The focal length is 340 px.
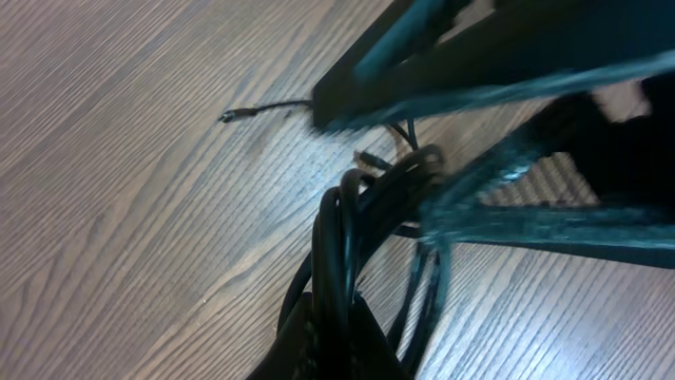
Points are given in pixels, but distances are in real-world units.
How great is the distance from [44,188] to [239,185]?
0.588 feet

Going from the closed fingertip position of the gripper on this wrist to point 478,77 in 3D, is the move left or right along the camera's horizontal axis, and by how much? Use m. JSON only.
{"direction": "right", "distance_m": 0.025}

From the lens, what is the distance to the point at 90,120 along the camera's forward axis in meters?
0.32

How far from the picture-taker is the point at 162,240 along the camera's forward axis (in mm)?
302

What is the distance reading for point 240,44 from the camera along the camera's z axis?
0.33 m

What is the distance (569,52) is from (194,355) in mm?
326

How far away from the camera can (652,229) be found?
0.301ft

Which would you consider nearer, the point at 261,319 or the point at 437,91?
the point at 437,91

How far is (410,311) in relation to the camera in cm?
29.4

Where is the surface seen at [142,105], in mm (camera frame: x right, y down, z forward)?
(-185, -81, 321)

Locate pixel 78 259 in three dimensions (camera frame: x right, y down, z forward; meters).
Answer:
(-0.230, 0.061, 0.300)

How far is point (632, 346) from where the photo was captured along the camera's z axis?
290 mm

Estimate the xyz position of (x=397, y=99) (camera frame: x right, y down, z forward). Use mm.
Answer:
(12, -18, 68)

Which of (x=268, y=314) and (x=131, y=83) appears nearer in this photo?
(x=268, y=314)

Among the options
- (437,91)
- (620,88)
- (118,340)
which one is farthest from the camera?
(620,88)

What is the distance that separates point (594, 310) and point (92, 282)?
438 mm

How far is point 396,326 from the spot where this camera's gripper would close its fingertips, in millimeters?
219

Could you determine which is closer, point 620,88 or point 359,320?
point 359,320

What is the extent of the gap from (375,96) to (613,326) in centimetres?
34.7

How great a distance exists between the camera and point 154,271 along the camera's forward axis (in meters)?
0.30

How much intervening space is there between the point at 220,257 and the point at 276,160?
98 mm

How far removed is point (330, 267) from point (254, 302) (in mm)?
234

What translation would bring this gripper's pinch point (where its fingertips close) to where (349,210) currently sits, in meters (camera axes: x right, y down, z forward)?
(0.004, -0.028, 0.001)

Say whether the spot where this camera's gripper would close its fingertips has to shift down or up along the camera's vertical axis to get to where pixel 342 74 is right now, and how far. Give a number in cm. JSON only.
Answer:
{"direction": "up", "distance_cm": 6.1}

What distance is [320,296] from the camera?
82mm

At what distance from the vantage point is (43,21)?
0.33 m

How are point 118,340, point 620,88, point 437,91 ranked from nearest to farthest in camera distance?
1. point 437,91
2. point 118,340
3. point 620,88
